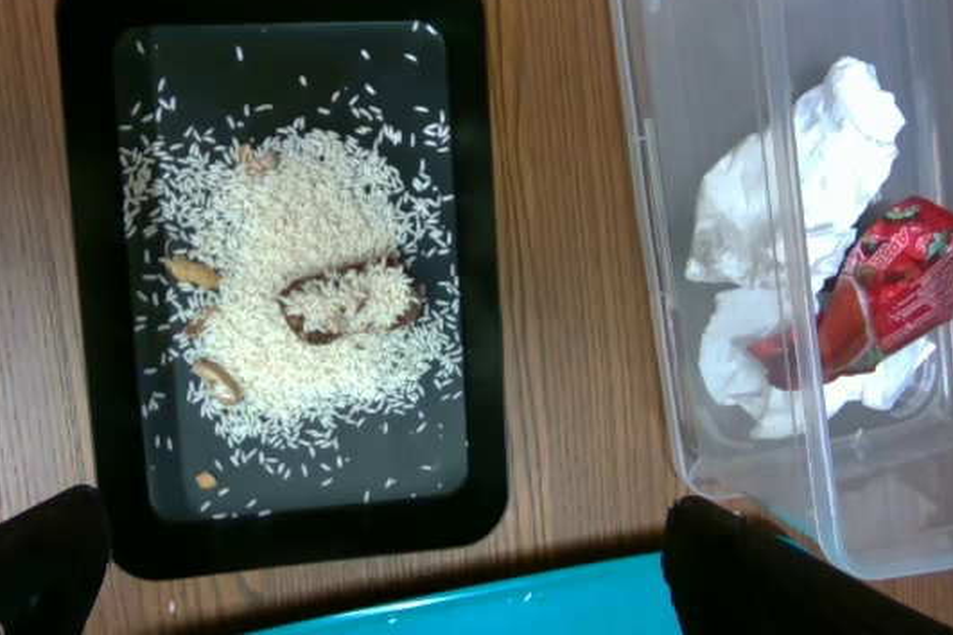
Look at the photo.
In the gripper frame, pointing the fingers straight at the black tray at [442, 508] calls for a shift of 2.8 cm right and 15.9 cm down.
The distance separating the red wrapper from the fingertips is 33.9 cm.
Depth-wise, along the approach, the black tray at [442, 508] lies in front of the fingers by 16.5 cm.
